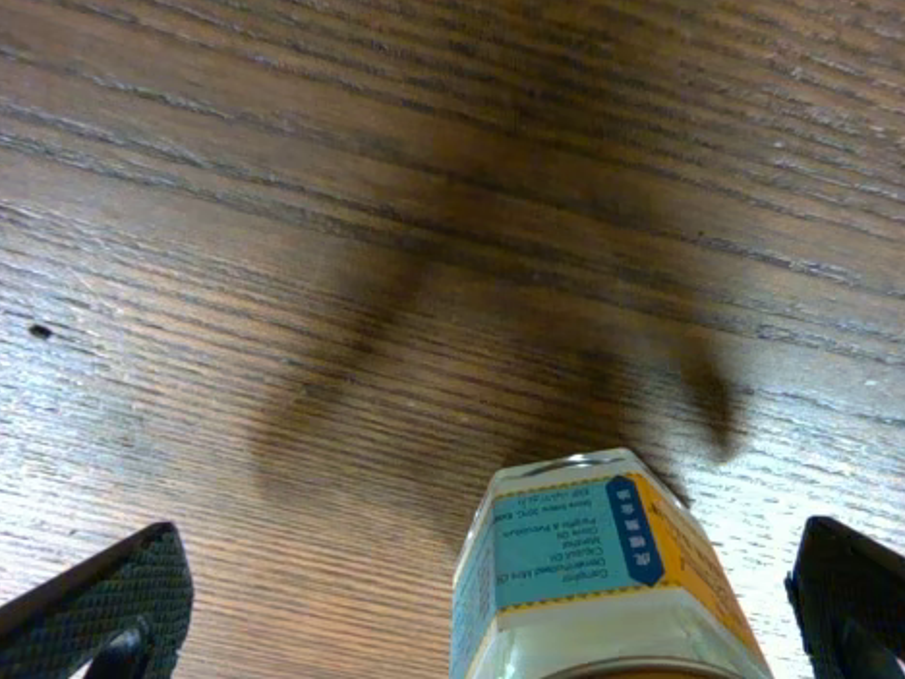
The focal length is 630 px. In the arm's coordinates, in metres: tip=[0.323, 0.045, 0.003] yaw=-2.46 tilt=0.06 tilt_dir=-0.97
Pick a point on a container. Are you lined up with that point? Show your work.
Container: pixel (592, 590)
Spot straight below the gripper: (491, 514)
Error right in the image ≈ 0.013 m
Error up in the image ≈ 0.009 m (measured in the arm's xy plane; from this camera angle, the point appears below the landing spot)
Image right, in the arm's axes = (cos(yaw), sin(yaw)) = (cos(-2.46), sin(-2.46)) = (-0.777, -0.630)
Image up, in the arm's axes = (-sin(yaw), cos(yaw)) = (0.630, -0.777)
Move = error right × image right + error up × image up = 0.013 × (-0.777, -0.630) + 0.009 × (0.630, -0.777) = (-0.004, -0.015) m
Goal = tip + move = (0.323, 0.045) + (-0.004, -0.015) = (0.319, 0.030) m
Length of the move = √((-0.004)² + (-0.015)²) = 0.016 m
Lined up (within 0.02 m)? 0.016 < 0.02, so yes
